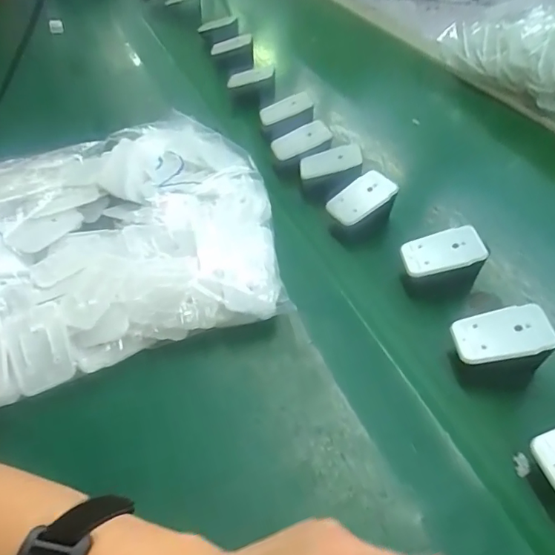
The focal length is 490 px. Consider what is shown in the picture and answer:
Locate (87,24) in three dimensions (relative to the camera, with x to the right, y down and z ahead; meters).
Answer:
(-0.410, -0.544, 1.054)

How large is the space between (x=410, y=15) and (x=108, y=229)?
0.760 m

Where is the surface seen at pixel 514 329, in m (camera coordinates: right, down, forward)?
(0.176, 0.038, 0.364)

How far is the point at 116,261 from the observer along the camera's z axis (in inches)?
16.50

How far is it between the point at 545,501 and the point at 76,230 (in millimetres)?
443

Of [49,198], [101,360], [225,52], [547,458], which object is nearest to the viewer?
[547,458]

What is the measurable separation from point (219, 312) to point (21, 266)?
0.190 meters

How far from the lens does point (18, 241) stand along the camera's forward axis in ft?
1.470

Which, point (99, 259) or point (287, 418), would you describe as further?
point (99, 259)

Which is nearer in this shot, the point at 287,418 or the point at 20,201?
the point at 287,418

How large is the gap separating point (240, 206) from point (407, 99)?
568mm

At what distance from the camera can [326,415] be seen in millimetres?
351

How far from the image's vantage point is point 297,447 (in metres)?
0.337

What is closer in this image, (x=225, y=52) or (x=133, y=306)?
(x=133, y=306)

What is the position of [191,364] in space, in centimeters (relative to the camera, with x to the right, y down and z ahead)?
(-6.8, 6.9, 38.7)

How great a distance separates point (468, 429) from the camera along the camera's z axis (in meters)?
0.353

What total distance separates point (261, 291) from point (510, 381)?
0.205m

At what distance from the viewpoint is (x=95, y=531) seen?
23.9 centimetres

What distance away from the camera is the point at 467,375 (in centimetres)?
38.1

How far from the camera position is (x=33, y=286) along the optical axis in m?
0.405

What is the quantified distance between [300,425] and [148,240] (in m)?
0.207

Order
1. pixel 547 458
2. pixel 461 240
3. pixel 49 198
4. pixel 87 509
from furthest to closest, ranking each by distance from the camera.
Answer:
pixel 49 198
pixel 461 240
pixel 547 458
pixel 87 509

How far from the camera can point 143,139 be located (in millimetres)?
525
